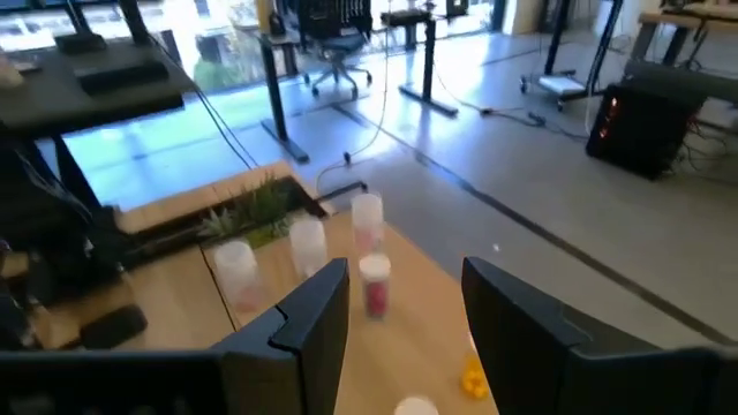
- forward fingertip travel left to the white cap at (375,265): 0.18 m.
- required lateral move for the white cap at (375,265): Left.
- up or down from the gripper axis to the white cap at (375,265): Down.
